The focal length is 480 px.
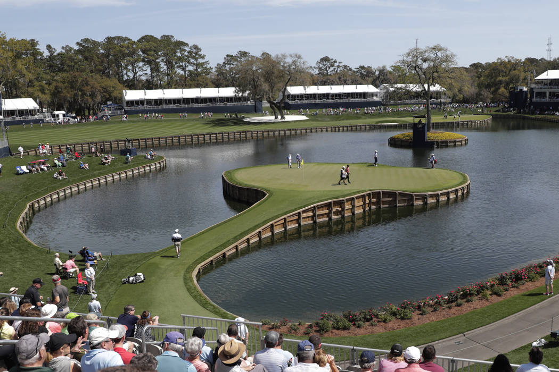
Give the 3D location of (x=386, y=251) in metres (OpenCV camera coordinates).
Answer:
(7.46, 4.60, 33.66)

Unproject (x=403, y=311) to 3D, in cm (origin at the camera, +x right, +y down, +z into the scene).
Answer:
(575, 582, 2225)

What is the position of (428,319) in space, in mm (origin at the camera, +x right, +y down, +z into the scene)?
(6723, 6026, 21750)

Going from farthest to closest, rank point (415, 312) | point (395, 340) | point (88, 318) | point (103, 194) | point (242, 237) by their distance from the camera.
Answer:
point (103, 194) → point (242, 237) → point (415, 312) → point (395, 340) → point (88, 318)

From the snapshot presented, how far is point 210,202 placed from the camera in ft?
159

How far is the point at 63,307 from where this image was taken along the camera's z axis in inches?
753

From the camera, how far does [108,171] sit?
62.9 meters

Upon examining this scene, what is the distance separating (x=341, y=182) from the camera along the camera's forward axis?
4859cm

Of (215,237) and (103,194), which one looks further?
(103,194)

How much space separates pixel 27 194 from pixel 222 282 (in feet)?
104

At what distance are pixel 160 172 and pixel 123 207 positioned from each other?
19.3 meters

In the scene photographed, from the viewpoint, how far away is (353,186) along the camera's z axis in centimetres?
4669

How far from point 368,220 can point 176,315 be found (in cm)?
2275

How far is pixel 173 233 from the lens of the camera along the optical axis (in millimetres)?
39000

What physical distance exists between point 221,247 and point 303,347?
23094 millimetres

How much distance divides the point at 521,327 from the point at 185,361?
48.2 feet

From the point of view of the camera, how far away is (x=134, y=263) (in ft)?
95.9

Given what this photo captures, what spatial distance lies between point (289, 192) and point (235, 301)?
1905 cm

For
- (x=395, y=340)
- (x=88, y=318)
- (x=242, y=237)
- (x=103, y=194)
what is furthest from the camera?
(x=103, y=194)

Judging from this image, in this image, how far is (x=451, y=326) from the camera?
20047 millimetres

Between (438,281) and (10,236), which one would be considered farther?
(10,236)

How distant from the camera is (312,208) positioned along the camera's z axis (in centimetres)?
4050

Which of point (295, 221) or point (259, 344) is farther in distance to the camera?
point (295, 221)
